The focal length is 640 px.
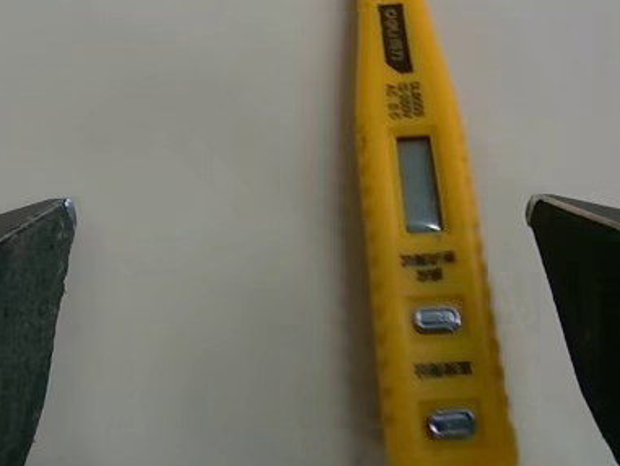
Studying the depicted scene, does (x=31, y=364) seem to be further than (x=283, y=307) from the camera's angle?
No

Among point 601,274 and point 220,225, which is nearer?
point 601,274

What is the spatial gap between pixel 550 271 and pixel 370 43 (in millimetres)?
49

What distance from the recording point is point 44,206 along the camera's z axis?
0.089m

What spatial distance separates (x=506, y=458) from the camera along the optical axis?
0.092 metres

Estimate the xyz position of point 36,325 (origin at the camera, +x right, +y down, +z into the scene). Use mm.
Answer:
(-36, 12, 82)

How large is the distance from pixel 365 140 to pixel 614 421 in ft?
0.175

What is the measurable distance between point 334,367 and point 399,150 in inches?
1.42

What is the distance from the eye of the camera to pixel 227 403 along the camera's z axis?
0.098 m

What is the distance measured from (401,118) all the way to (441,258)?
0.024 metres

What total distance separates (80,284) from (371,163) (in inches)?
1.96

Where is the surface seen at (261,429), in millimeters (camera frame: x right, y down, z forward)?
(-8, 29, 97)

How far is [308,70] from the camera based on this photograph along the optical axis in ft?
0.388

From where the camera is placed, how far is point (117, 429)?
93mm

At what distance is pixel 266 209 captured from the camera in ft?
0.357

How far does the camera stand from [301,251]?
0.108 meters

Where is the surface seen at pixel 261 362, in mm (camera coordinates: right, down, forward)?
(-8, 20, 101)

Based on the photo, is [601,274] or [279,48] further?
[279,48]

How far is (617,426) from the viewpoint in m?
0.079

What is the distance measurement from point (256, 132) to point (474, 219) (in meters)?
0.040

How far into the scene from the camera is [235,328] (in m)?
0.102
